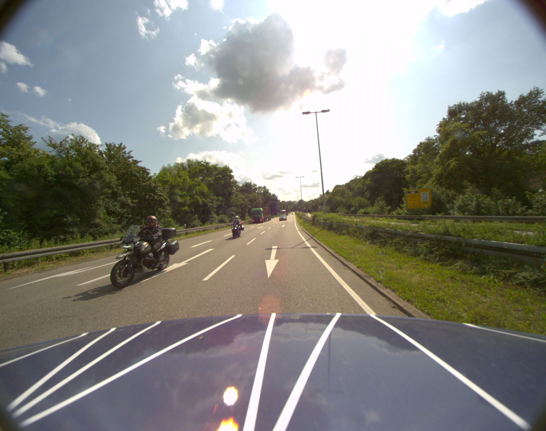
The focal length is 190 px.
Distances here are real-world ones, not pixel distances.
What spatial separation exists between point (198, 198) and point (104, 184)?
1477 cm

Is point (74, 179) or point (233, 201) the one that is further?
point (233, 201)

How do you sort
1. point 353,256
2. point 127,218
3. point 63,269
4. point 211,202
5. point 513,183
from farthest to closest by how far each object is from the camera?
point 211,202 > point 513,183 > point 127,218 > point 63,269 > point 353,256

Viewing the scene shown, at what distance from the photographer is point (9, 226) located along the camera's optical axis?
934cm

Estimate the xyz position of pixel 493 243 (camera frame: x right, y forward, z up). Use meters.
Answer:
(4.37, 3.83, -0.52)

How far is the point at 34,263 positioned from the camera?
25.5 feet

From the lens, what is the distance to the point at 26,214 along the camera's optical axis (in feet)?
36.6

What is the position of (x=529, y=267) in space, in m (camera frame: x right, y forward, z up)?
(4.03, 3.02, -0.78)

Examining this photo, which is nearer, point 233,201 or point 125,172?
point 125,172

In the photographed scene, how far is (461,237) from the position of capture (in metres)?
4.30

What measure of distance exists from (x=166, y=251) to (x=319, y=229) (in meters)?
12.1

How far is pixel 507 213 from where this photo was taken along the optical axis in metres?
15.7

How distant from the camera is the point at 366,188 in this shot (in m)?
63.5

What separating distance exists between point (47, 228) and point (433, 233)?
18.9 m

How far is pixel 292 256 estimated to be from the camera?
7674 millimetres

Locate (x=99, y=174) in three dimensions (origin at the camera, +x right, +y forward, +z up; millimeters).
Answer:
(-11705, 12863, 2919)

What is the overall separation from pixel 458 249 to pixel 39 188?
57.5 ft

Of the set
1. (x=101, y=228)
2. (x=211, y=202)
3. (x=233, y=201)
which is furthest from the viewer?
(x=233, y=201)

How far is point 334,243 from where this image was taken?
9061mm

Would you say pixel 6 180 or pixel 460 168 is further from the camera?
pixel 460 168

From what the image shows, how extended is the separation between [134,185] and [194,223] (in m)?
9.42

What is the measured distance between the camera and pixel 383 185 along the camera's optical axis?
62.0 metres

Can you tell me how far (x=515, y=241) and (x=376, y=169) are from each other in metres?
65.1
